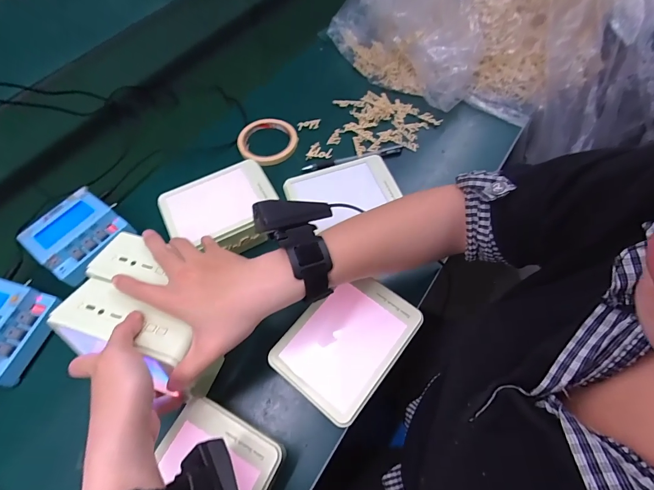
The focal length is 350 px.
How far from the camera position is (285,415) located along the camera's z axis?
1.201 ft

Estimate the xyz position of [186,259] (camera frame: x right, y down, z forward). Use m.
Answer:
(-0.132, 0.014, 0.325)

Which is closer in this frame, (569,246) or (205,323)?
(569,246)

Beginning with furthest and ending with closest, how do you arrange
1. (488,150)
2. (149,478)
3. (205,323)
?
(488,150) → (205,323) → (149,478)

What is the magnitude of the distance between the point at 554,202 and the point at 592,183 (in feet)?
0.08

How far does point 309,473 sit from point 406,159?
1.456ft

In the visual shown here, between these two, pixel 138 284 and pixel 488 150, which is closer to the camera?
pixel 138 284

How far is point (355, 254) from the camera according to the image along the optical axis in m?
0.30

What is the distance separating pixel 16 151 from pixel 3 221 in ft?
0.72

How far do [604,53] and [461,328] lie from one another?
552mm

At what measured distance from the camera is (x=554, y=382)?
0.17 m

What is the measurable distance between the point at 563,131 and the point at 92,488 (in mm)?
765

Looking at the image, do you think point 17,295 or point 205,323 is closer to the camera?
point 205,323

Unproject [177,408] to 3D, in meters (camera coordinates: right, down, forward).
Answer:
(-0.145, 0.159, 0.334)

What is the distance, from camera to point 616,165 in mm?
237

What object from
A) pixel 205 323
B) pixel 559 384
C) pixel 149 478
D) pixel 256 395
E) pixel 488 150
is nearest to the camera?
pixel 559 384

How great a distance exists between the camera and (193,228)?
16.81 inches

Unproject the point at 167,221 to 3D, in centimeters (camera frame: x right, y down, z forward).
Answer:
(-20.0, -2.9, 43.4)

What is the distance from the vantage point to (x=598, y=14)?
0.59m

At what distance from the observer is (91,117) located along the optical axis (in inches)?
22.13

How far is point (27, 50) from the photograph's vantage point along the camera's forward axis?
0.92 m

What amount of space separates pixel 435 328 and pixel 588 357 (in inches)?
18.91

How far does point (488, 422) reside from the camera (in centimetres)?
20.5
